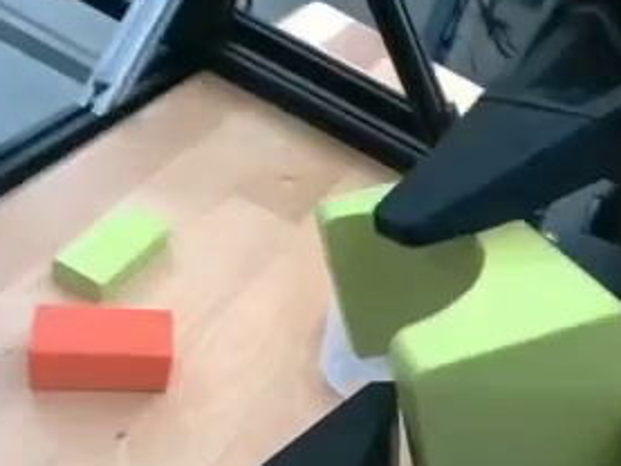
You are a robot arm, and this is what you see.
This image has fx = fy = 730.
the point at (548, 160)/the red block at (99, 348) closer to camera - the point at (548, 160)
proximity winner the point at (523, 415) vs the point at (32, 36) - the point at (523, 415)
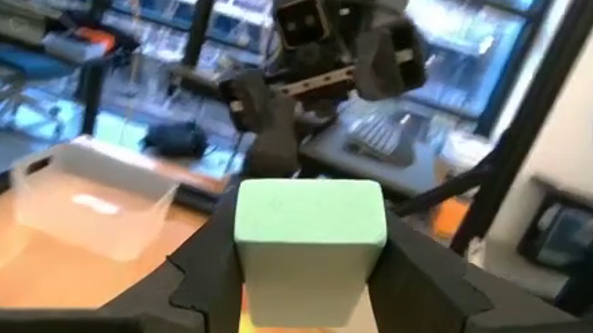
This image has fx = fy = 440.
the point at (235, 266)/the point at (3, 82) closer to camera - the point at (235, 266)
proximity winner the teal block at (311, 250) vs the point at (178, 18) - the teal block at (311, 250)
